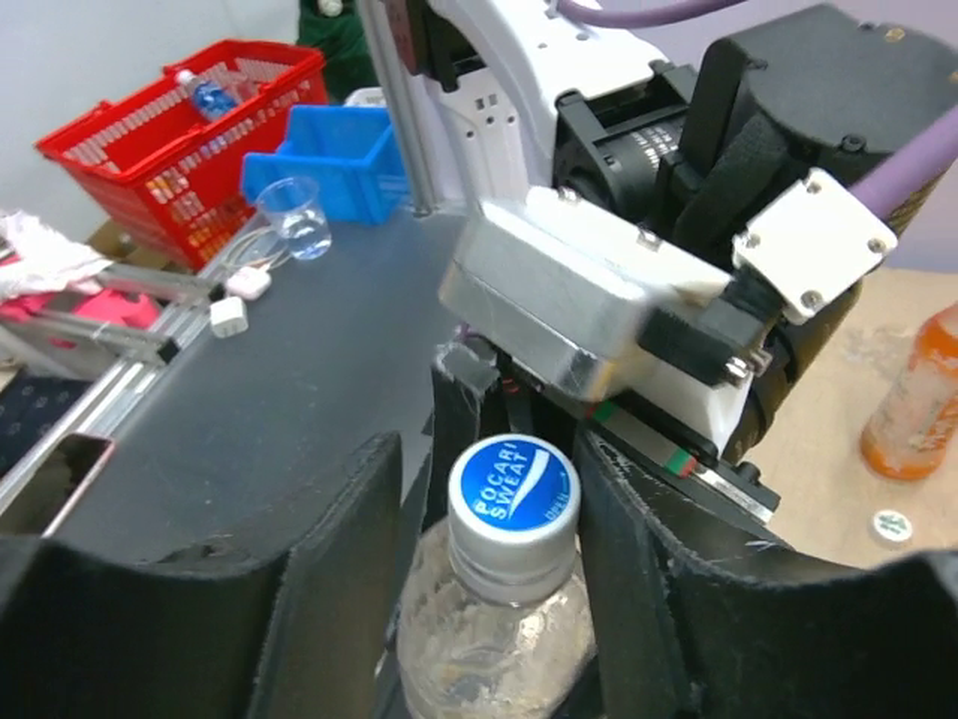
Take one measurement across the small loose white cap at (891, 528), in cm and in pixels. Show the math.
Actual span: about 3.2 cm
Endpoints: (871, 528), (912, 528)
Apparent span = 912 - 871 = 41 px
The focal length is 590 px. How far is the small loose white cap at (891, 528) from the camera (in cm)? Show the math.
Distance from the camera = focal length * actual span / apparent span = 590 * 3.2 / 41 = 46.0 cm
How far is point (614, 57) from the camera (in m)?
0.262
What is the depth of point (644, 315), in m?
0.102
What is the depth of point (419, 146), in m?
0.821
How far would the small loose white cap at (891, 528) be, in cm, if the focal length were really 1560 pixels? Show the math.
Distance from the camera = focal length * actual span / apparent span = 1560 * 3.2 / 41 = 121.8 cm
